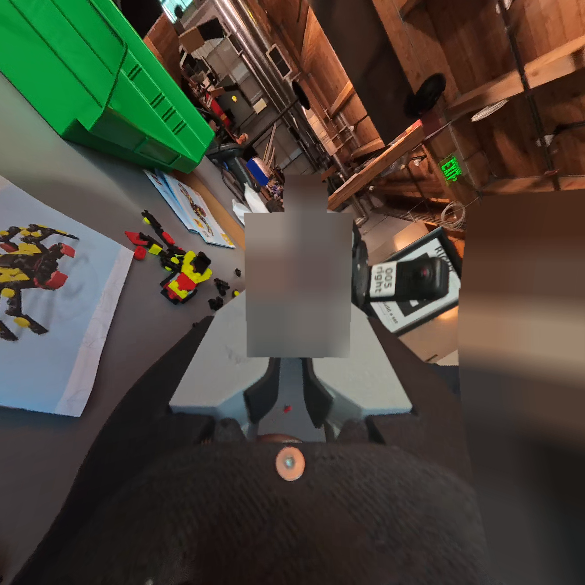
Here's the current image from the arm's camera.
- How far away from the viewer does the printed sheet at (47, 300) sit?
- It's about 12.3 centimetres away.
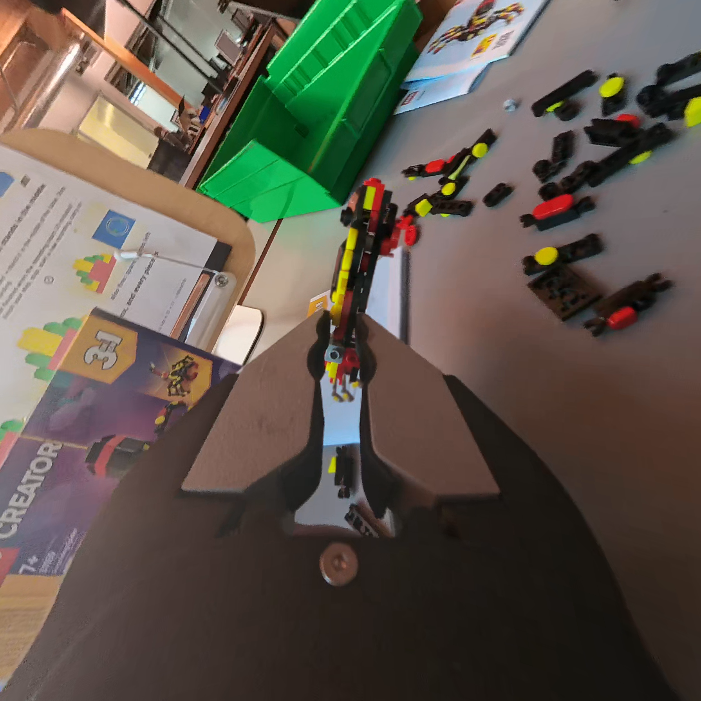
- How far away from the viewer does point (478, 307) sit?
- It's about 16.5 centimetres away.
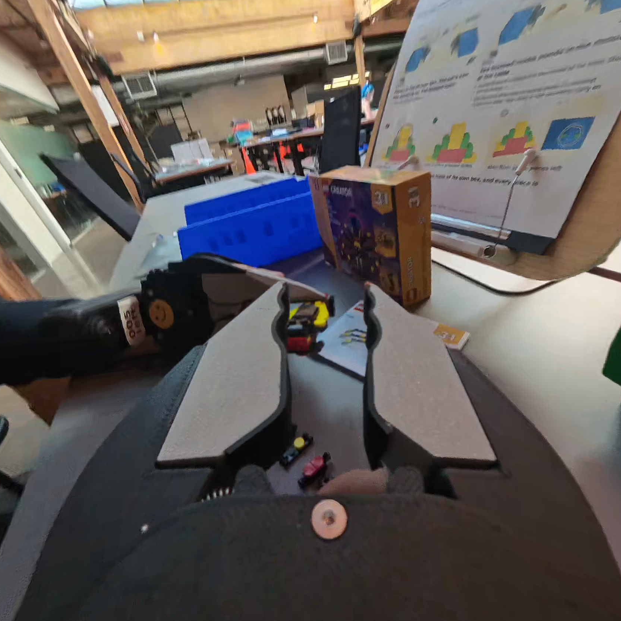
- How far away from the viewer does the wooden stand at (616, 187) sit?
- It's about 20.8 centimetres away.
